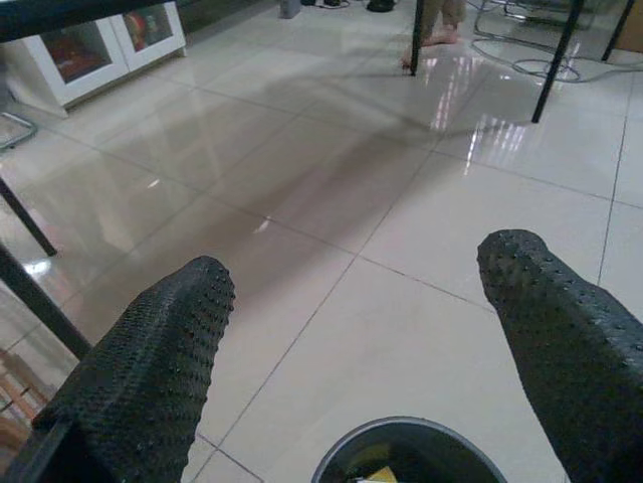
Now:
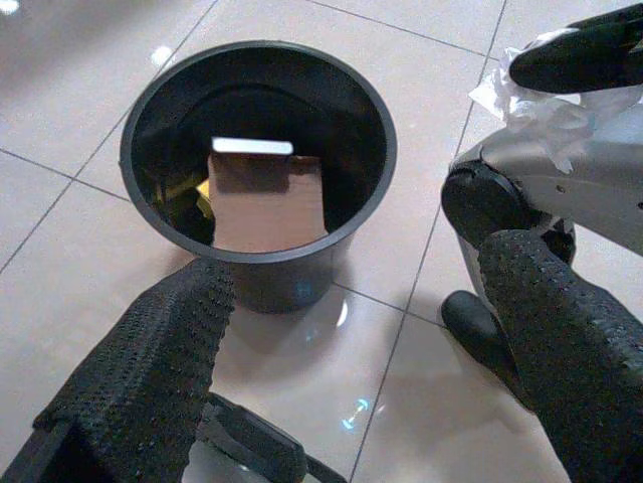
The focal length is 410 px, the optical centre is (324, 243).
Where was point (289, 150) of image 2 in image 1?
out of view
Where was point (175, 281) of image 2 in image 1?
on the gripper
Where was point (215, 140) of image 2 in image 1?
[359, 482]
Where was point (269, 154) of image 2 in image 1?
out of view
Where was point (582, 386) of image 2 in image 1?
on the gripper
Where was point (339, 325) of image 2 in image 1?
out of view
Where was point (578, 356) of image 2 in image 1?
on the gripper
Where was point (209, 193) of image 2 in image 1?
out of view
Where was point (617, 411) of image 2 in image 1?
on the gripper
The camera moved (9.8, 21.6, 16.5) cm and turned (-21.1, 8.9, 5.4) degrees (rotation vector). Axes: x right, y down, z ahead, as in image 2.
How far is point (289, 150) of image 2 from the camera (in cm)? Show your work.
In image 1: out of view, so can't triangulate
Estimated depth ≈ 48.1 cm
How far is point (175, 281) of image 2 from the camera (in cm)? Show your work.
In image 1: it moves with the camera, so can't triangulate
Estimated depth ≈ 8.4 cm
